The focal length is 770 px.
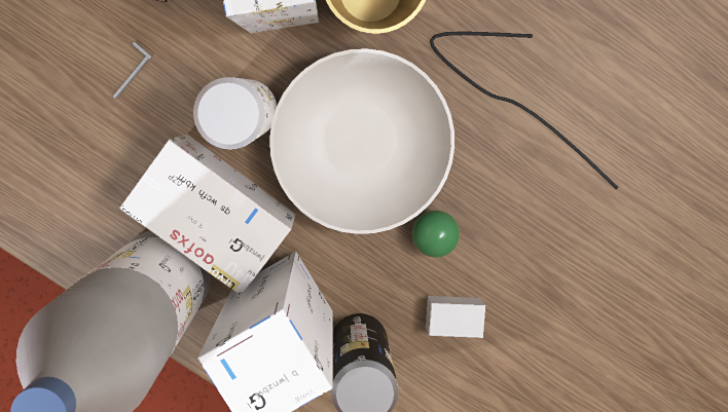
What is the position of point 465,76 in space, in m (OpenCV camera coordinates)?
(0.091, -0.117, 0.694)

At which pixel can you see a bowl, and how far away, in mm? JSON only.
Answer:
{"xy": [362, 141], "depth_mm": 698}

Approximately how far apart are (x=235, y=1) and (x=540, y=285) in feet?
1.289

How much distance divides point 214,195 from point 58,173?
175 millimetres

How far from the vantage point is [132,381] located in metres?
0.469

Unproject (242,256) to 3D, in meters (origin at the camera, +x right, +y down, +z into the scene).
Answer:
(-0.101, 0.042, 0.633)

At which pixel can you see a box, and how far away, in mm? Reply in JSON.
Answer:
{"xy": [209, 212], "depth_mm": 626}

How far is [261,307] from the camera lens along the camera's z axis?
56.7 cm

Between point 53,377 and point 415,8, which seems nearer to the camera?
point 53,377

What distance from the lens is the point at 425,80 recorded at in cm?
65.3

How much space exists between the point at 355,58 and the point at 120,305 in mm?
296

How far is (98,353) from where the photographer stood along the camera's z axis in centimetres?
44.9

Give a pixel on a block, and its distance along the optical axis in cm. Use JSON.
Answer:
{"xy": [455, 316], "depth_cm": 70.3}

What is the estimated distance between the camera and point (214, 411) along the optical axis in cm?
147.4

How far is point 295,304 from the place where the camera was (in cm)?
57.5

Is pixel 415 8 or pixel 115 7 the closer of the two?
pixel 415 8

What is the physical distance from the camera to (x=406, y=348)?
2.408 ft

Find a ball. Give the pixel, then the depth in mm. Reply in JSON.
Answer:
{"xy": [435, 233], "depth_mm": 675}

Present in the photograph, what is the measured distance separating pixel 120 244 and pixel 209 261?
0.406 ft

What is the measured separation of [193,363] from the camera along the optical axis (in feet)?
2.387

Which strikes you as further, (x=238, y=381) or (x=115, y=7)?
(x=115, y=7)
